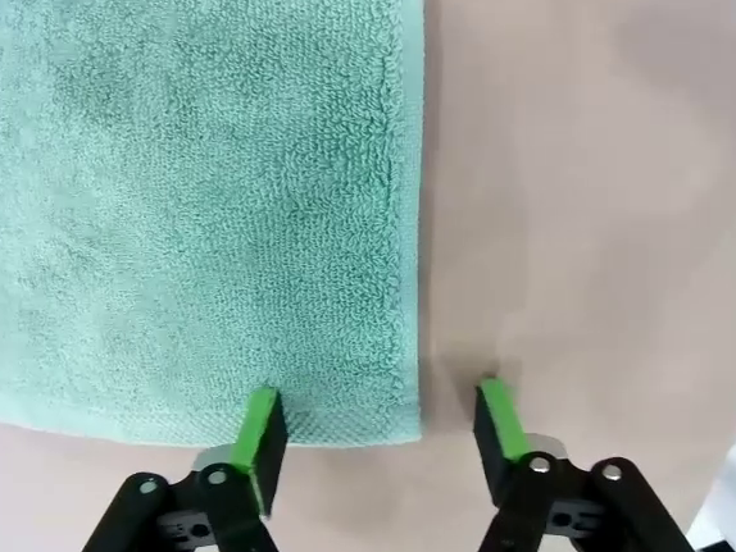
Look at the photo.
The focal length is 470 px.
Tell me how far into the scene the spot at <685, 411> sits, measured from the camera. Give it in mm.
Roughly 152 millimeters.
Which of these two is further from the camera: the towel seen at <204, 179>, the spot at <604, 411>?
That's the spot at <604, 411>.
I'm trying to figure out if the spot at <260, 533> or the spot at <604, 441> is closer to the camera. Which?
Going with the spot at <260, 533>.
